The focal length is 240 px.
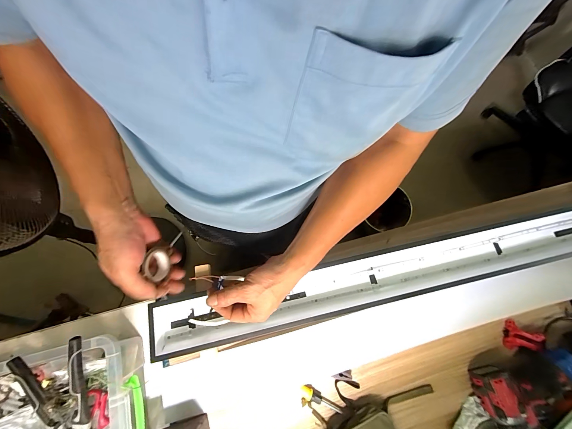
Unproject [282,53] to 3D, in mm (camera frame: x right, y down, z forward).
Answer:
(-2, -100, 150)

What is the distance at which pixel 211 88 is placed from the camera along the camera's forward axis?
17.2cm

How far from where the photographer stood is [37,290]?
118.0 centimetres

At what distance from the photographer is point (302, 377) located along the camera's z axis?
481mm

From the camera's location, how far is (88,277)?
1137mm

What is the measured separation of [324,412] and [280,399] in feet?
0.282

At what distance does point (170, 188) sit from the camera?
0.796ft

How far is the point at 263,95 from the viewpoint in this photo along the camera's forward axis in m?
0.177

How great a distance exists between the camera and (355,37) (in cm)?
13.8

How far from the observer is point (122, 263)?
11.81 inches

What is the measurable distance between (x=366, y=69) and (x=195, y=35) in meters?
0.103

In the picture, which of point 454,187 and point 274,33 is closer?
point 274,33

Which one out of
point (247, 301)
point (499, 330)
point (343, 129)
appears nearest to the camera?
point (343, 129)

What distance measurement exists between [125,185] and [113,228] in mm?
61

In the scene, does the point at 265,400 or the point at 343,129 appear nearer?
the point at 343,129

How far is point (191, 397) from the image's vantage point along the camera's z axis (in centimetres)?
46.8

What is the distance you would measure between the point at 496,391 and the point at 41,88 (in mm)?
807

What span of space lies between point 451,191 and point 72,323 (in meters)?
1.717

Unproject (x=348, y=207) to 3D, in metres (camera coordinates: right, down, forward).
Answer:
(0.080, -0.008, 0.306)

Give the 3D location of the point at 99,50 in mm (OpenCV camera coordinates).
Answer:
(-117, -103, 151)

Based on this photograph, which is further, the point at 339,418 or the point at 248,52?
the point at 339,418

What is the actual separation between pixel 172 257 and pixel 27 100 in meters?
0.243

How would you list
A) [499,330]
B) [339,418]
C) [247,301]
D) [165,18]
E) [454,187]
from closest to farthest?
1. [165,18]
2. [247,301]
3. [339,418]
4. [499,330]
5. [454,187]
